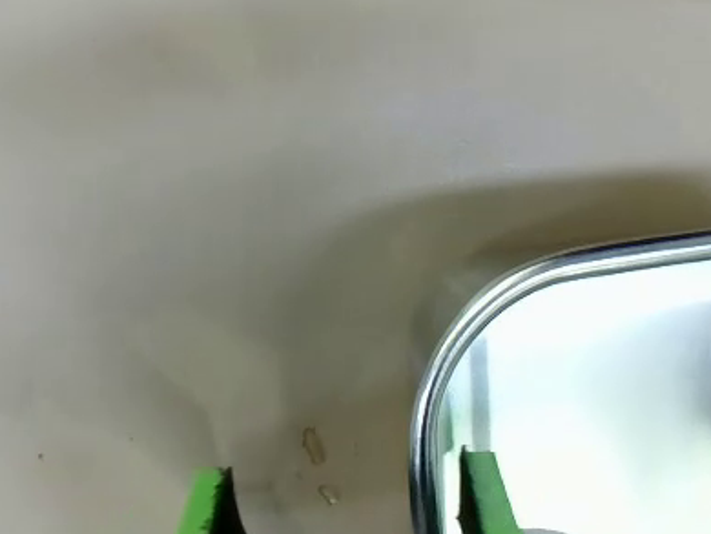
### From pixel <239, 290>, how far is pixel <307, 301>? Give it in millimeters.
16

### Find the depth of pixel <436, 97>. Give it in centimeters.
14.7

